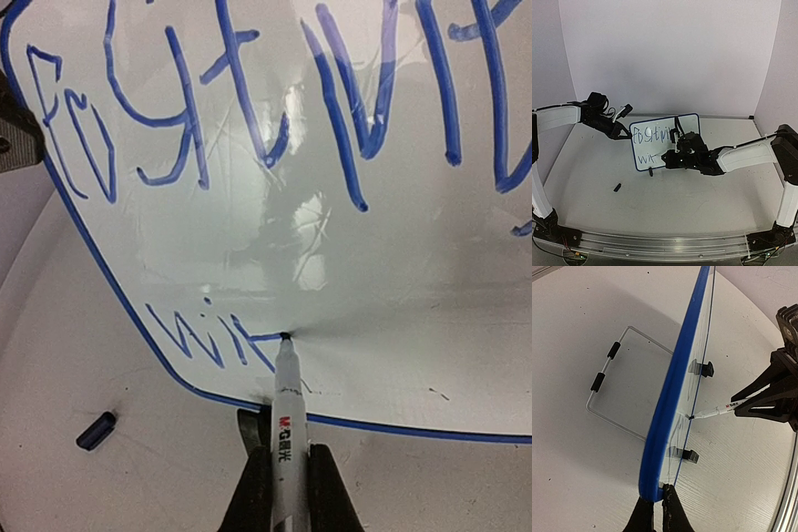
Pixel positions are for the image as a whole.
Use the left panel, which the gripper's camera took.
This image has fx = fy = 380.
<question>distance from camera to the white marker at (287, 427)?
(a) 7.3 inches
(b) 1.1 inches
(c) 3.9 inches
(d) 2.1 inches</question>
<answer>c</answer>
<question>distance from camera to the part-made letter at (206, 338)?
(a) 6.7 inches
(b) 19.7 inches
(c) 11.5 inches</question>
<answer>a</answer>
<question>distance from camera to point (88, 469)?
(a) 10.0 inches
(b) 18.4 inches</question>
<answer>a</answer>
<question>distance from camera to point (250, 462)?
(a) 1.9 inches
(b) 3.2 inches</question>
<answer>b</answer>
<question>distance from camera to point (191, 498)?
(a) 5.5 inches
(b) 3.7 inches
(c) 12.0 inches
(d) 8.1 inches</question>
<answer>d</answer>
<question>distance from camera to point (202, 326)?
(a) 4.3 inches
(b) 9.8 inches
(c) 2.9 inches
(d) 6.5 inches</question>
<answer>d</answer>
